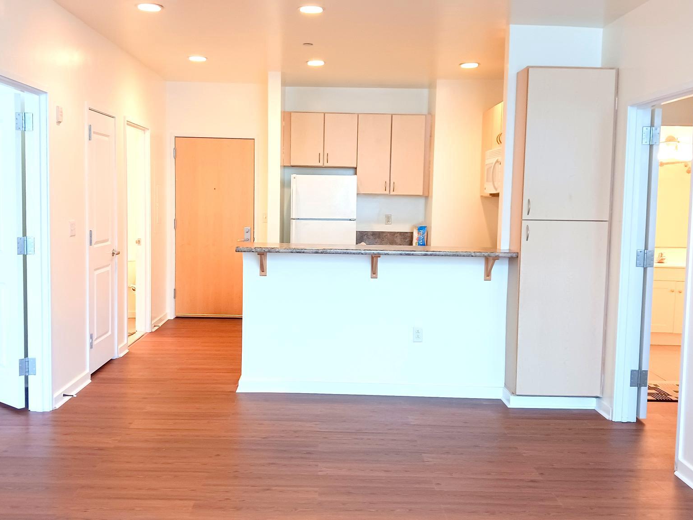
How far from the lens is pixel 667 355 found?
5716 millimetres

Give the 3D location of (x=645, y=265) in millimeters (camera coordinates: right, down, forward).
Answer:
(1757, 33, 3798)

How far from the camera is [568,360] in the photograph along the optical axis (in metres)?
4.03

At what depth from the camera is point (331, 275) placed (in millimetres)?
4229

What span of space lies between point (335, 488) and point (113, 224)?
2987mm

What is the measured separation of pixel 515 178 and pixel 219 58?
2.67 metres

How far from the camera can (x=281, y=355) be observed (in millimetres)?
4274

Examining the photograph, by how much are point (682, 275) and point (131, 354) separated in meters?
4.83

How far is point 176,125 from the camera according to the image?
6.46 m

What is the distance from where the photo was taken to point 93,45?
171 inches

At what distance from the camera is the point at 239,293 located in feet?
22.2

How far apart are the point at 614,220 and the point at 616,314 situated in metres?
0.57

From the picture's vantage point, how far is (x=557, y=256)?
3969mm

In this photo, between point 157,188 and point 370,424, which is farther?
point 157,188

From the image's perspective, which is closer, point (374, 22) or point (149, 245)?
point (374, 22)

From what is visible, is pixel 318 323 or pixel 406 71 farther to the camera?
pixel 406 71

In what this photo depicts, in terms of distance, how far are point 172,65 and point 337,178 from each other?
1794 mm

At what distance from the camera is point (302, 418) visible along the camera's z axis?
3.77 metres

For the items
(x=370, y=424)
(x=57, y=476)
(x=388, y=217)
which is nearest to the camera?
(x=57, y=476)

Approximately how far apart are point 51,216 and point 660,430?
12.3 feet

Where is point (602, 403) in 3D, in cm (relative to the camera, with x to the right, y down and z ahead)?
(160, 90, 404)

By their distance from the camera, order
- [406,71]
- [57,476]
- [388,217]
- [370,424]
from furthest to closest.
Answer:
[388,217] > [406,71] > [370,424] > [57,476]

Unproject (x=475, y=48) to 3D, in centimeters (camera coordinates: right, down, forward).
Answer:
(96, -157, 478)
